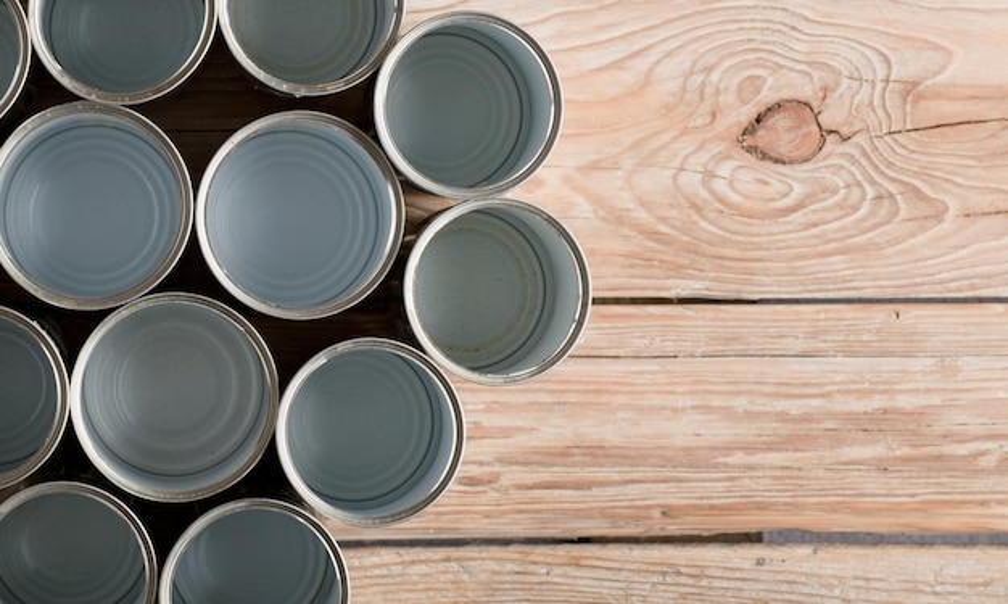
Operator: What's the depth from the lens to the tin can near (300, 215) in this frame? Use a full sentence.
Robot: From the viewpoint of this photo, the tin can near (300, 215) is 56.8 centimeters away.
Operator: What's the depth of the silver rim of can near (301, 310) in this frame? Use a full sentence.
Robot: From the viewpoint of this photo, the silver rim of can near (301, 310) is 53.5 centimeters away.
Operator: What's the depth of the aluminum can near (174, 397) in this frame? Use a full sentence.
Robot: From the viewpoint of this photo, the aluminum can near (174, 397) is 56.5 centimeters away.
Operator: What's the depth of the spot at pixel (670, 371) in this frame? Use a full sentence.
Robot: From the viewpoint of this photo, the spot at pixel (670, 371) is 60.8 centimeters away.
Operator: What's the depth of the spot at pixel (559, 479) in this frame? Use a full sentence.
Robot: From the viewpoint of this photo, the spot at pixel (559, 479) is 60.6 centimeters away.
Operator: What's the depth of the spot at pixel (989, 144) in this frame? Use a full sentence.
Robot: From the viewpoint of this photo, the spot at pixel (989, 144) is 62.0 centimeters away.
